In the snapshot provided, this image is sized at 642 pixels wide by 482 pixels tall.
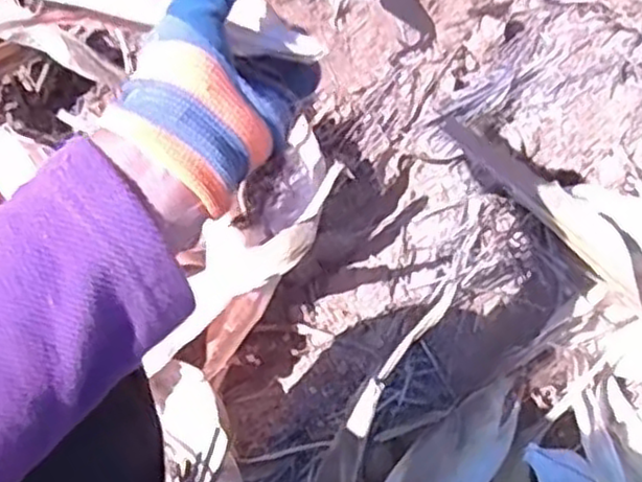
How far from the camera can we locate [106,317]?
32.3 cm

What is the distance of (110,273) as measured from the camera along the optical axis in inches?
12.59

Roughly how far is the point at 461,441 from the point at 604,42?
590mm

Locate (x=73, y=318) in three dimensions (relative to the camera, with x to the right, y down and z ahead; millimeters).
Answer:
(-102, 32, 317)

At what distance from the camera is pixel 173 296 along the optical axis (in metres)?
0.34

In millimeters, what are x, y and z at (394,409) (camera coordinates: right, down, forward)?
(75, 170, 769)

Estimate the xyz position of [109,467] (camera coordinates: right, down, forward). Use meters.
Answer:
(-0.123, 0.132, 0.450)

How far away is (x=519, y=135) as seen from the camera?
920 millimetres

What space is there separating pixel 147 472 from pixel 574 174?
2.130 ft

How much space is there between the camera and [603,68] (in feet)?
3.16

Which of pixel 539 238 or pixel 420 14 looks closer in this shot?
pixel 539 238

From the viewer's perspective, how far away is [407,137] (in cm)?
96.9

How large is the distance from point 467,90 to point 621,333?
14.14 inches

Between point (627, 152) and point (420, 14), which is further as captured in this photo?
point (420, 14)

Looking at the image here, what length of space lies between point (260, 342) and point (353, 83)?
0.37 m

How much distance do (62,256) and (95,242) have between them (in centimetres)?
1.4

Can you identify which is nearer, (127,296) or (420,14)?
(127,296)

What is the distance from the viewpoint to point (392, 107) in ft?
3.21

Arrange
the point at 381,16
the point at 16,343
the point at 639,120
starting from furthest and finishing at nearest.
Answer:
the point at 381,16
the point at 639,120
the point at 16,343

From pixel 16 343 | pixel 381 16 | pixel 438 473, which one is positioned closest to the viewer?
pixel 16 343

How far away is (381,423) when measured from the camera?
2.496 feet

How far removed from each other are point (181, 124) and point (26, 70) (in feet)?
2.03

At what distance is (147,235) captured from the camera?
325 millimetres
